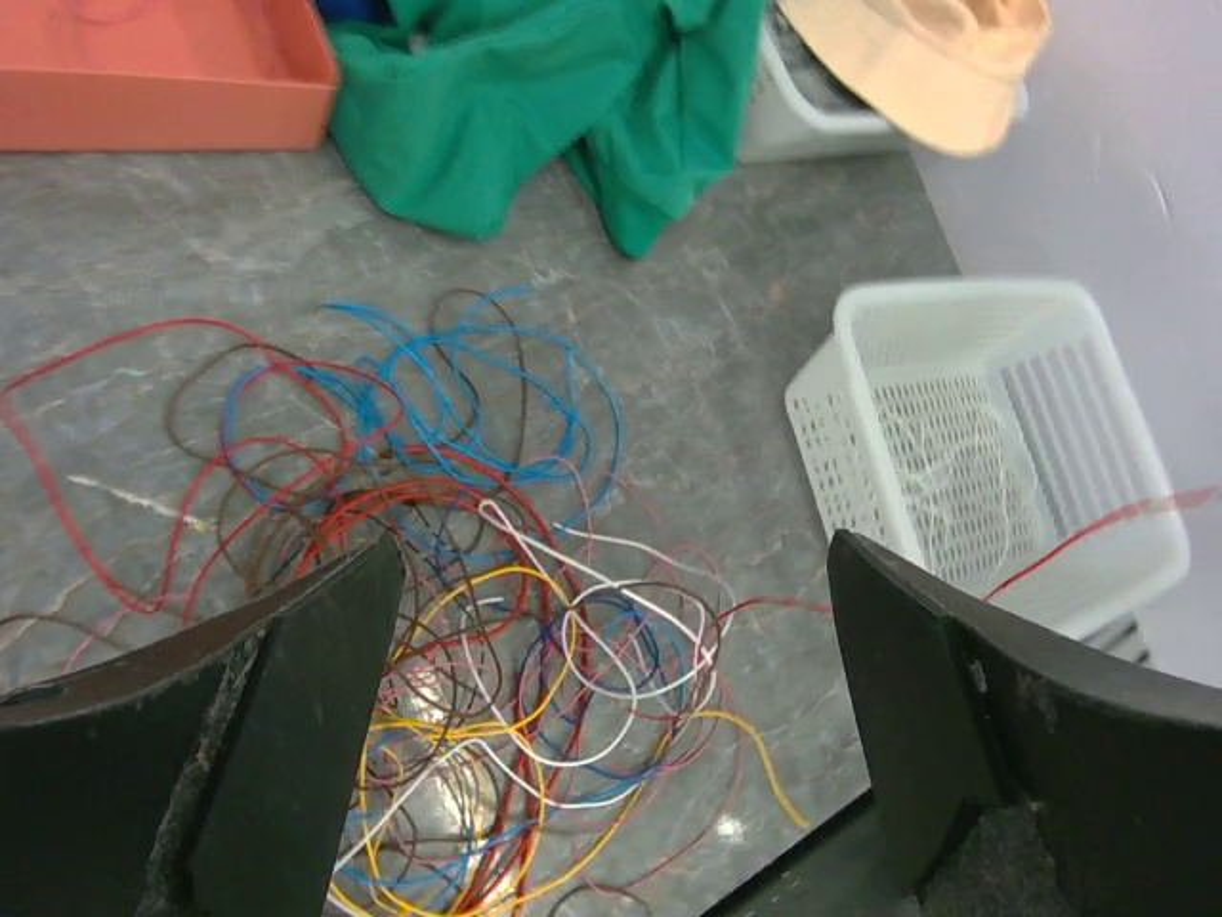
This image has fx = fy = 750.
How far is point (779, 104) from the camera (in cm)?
52.5
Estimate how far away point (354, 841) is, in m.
0.35
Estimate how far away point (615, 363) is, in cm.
50.7
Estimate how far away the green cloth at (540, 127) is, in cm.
48.5
